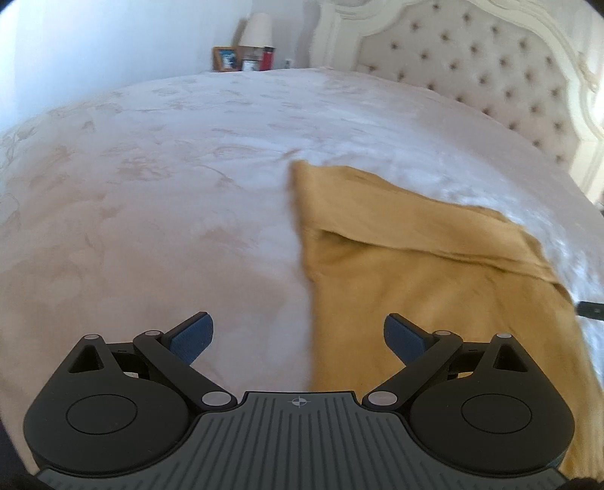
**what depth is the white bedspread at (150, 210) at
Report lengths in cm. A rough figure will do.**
24 centimeters, roughly.

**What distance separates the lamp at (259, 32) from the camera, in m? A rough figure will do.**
Somewhere near 1.21 meters.

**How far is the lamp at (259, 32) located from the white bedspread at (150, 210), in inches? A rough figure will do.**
Straight line: 61 inches.

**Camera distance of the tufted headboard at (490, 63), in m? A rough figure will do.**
I'd say 0.86 meters.

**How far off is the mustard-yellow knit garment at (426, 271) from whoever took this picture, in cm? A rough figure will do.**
It's roughly 25 centimeters from the lens.

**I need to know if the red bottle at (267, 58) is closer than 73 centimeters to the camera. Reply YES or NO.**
NO

